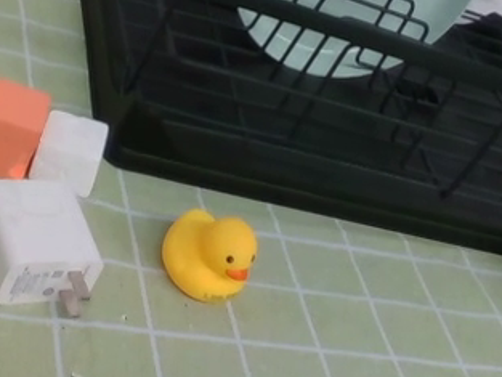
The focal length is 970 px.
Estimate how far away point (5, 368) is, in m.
0.412
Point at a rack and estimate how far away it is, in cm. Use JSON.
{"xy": [446, 143], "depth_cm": 74.6}
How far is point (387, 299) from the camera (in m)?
0.569
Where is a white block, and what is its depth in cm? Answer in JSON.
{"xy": [72, 143], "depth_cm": 50.5}
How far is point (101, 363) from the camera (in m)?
0.438
